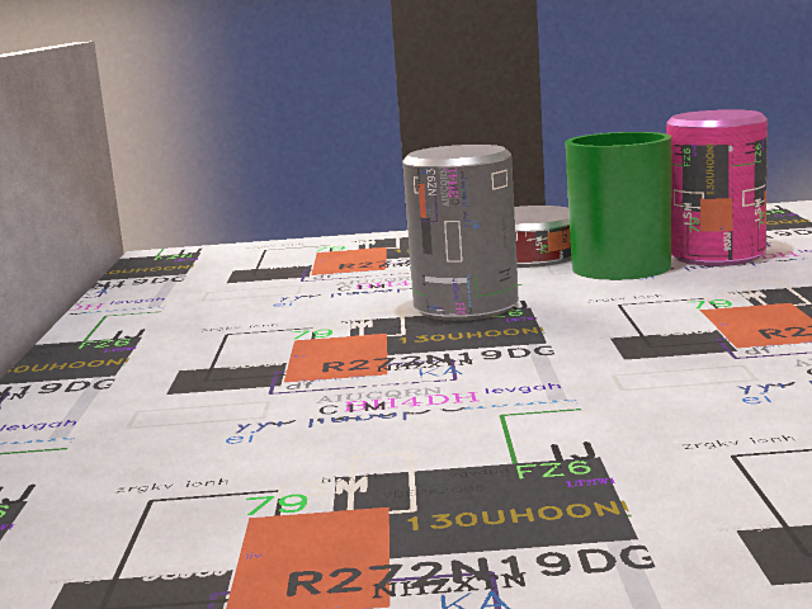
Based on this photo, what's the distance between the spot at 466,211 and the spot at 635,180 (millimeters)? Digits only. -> 150
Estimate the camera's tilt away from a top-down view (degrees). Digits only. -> 75
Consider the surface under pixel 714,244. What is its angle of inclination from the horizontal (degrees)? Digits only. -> 90
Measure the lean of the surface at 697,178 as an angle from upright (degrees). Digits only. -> 0
